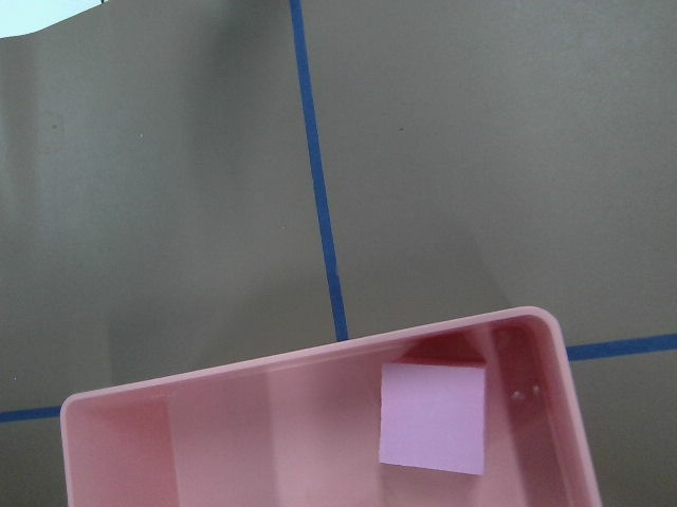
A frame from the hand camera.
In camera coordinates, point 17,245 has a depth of 50.9 cm.
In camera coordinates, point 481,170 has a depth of 36.6 cm.
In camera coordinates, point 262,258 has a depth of 41.6 cm.
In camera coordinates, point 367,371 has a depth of 37.4 cm.
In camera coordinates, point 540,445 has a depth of 33.0 cm.
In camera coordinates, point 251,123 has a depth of 43.5 cm.
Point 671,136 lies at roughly 32.8 cm from the camera.
